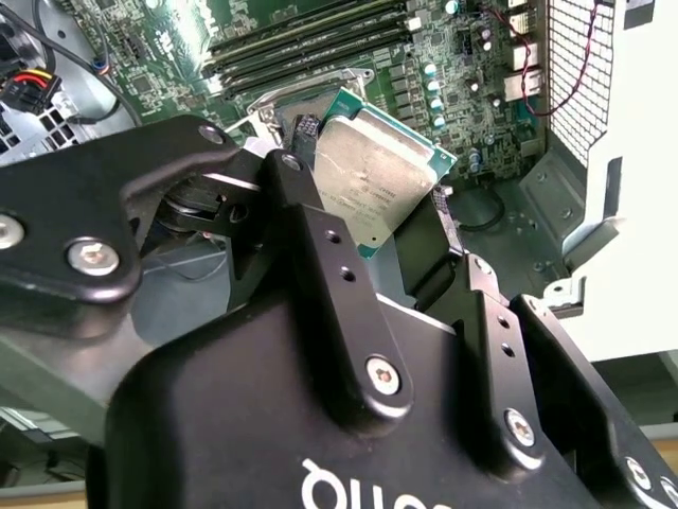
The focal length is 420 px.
Pixel [305, 126] — depth? Measure in millimeters.
=> The camera is 137 millimetres from pixel [305, 126].
From pixel [565, 241], how far is pixel [305, 126]? Measure in millimeters.
=> About 176 millimetres apart.
100 millimetres — is pixel [565, 241] closer than that to the camera? Reply YES or NO.
=> NO
How far does the camera sit from pixel [582, 232]? Measure in millimeters.
=> I'd estimate 233 millimetres.
Which one is more in the foreground, pixel [366, 82] or pixel [156, 263]?
=> Pixel [366, 82] is closer.
Could you estimate how far pixel [550, 238] is from the camera? Measure in millimeters.
=> 262 millimetres.
Checking: how far is pixel [641, 298] from my camera right now? Measure in millimeters.
=> I'd say 245 millimetres.
